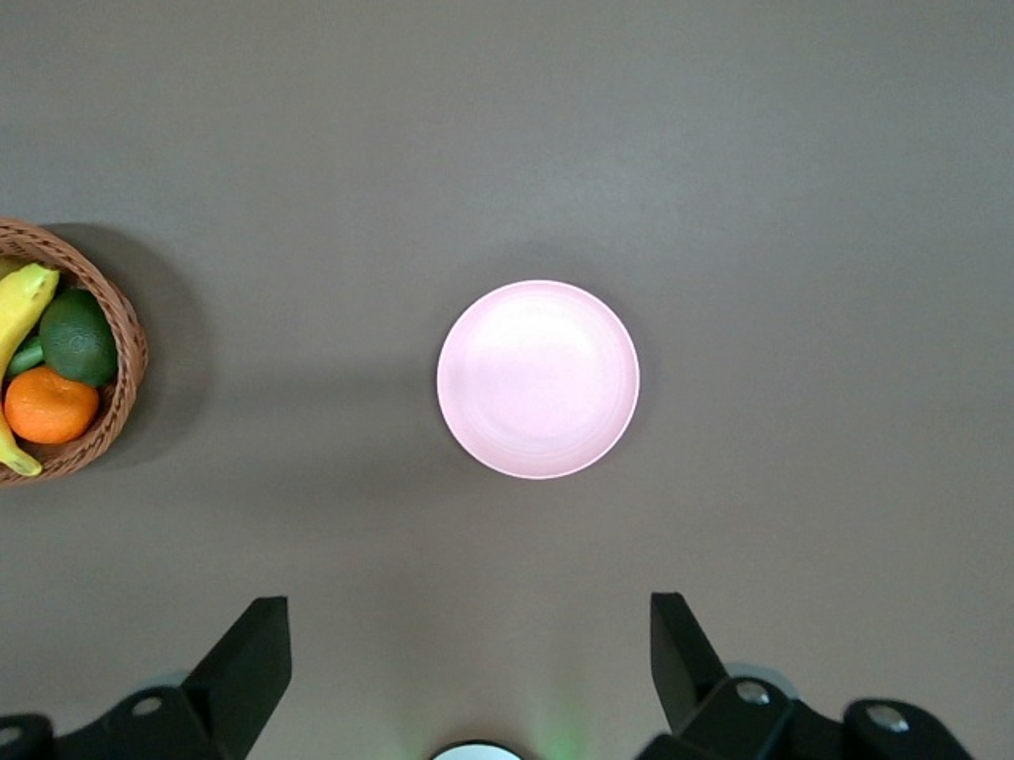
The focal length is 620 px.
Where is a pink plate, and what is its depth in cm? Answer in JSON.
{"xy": [537, 380], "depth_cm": 61.1}
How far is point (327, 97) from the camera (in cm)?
57.2
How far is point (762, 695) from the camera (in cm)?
10.2
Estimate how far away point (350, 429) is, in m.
0.631
